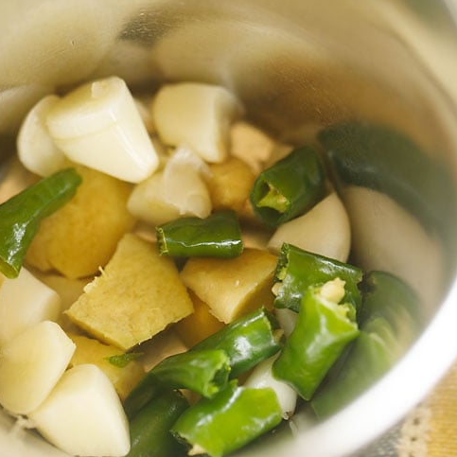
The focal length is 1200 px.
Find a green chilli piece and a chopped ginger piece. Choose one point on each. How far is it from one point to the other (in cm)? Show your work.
Green chilli piece: at (194, 368), depth ≈ 18.3 cm
Chopped ginger piece: at (131, 296), depth ≈ 20.0 cm
Gap in the image plane ≈ 1.4 cm
Depth gap = 20.0 - 18.3 = 1.7 cm
Straight-line distance = sqrt(gap in the image plane^2 + depth gap^2) = sqrt(1.4^2 + 1.7^2) = 2.2 cm
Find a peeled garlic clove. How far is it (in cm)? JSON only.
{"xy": [103, 131], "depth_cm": 20.5}
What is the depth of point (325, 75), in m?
0.209
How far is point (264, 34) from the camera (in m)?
0.213
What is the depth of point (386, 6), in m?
0.186
